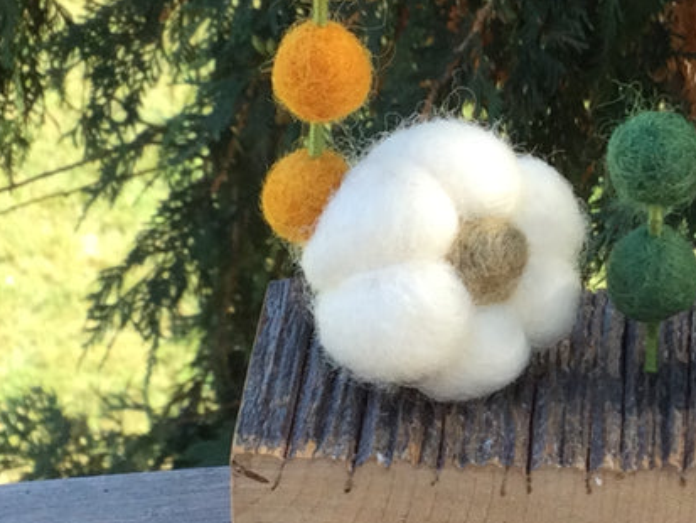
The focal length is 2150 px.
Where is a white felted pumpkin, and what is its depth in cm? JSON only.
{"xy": [444, 260], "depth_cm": 43.2}
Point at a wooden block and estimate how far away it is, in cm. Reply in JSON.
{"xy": [550, 458], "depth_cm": 43.4}
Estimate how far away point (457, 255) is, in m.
0.435
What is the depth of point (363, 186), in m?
0.431
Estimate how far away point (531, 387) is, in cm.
45.1
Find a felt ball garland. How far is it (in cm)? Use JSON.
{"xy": [315, 51], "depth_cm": 43.9}
